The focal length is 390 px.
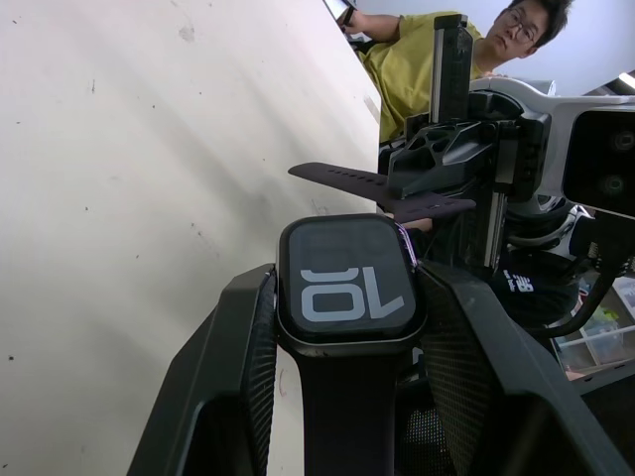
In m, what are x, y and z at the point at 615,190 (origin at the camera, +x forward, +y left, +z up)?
(0.157, -0.121, 0.019)

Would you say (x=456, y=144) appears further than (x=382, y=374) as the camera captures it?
Yes

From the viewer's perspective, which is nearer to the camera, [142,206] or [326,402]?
[326,402]

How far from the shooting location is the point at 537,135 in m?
0.162

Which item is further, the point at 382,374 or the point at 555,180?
the point at 555,180

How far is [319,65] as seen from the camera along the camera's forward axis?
0.419 m

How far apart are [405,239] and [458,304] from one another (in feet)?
0.104

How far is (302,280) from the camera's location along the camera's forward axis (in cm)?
9.3

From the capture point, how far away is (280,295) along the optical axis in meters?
0.091

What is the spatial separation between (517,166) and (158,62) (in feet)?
0.576

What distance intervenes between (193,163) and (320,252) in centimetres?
10.9

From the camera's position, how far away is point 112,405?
10.9 centimetres

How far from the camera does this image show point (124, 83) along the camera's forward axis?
0.165 meters

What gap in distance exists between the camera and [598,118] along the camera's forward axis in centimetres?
15.5

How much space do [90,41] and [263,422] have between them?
16.7 cm

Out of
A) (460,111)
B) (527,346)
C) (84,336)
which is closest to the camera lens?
(527,346)

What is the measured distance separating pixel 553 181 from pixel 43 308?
0.197 m

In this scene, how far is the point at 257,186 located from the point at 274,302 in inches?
5.36

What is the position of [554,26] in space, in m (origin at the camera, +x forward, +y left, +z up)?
(1.101, -0.675, 0.606)

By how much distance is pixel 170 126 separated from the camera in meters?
0.178

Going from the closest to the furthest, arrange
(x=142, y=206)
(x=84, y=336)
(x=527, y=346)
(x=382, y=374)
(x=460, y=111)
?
(x=527, y=346), (x=382, y=374), (x=84, y=336), (x=142, y=206), (x=460, y=111)

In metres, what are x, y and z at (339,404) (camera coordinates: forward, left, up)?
(0.091, -0.005, -0.039)

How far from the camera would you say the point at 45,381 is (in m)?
0.098
